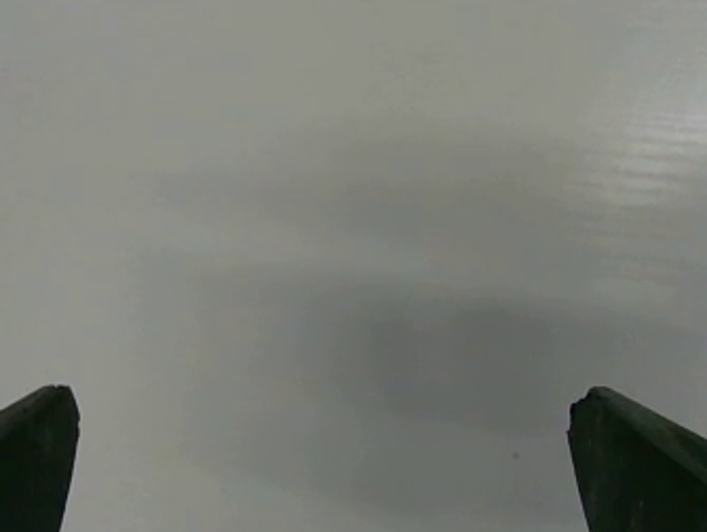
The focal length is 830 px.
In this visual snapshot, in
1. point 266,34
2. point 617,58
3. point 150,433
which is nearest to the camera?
point 617,58

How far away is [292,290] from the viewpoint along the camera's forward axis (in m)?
0.31

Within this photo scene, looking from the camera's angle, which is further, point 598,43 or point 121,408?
point 121,408

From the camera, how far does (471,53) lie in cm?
27.7

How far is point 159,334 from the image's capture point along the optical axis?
330 millimetres

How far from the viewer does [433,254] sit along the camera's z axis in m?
0.29

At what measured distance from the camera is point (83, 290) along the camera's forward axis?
0.34m

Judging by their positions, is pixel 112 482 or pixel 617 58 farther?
pixel 112 482

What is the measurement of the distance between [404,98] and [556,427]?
0.399 feet

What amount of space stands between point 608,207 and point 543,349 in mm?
50

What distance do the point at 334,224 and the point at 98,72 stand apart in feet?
0.40

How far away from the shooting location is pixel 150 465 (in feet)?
1.10

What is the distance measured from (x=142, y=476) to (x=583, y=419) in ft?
0.79

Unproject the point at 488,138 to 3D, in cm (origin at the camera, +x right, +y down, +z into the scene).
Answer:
(4.4, -4.2, 27.6)

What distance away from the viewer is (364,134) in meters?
0.29

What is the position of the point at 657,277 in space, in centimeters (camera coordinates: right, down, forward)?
(9.4, 0.4, 25.9)

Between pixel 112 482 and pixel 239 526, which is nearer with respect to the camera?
pixel 239 526

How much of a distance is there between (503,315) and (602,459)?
14.6 centimetres

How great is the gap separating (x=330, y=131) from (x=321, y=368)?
8.5 centimetres

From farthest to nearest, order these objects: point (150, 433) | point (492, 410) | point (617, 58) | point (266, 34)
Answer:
point (150, 433), point (266, 34), point (492, 410), point (617, 58)

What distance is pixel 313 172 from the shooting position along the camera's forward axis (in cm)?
30.1

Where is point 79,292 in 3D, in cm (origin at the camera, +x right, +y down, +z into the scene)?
(-11.5, 1.1, 34.5)

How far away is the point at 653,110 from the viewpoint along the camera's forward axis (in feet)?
0.84
